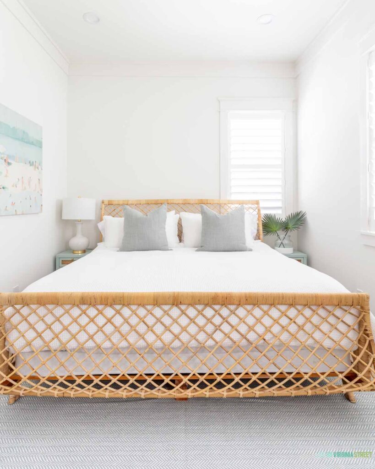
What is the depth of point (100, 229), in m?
3.414
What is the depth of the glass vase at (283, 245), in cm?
352.0
